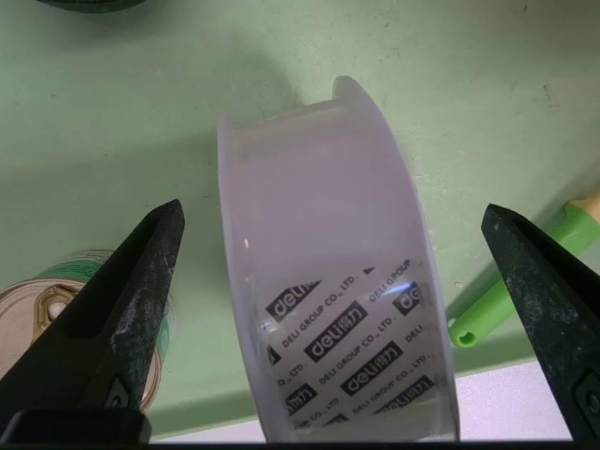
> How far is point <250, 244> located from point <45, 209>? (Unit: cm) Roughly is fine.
13
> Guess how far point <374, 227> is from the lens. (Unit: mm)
72
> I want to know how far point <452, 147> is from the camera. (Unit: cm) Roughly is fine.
16
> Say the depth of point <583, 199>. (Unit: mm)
171
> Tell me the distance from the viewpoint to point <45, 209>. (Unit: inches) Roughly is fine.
6
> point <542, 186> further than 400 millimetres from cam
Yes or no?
no
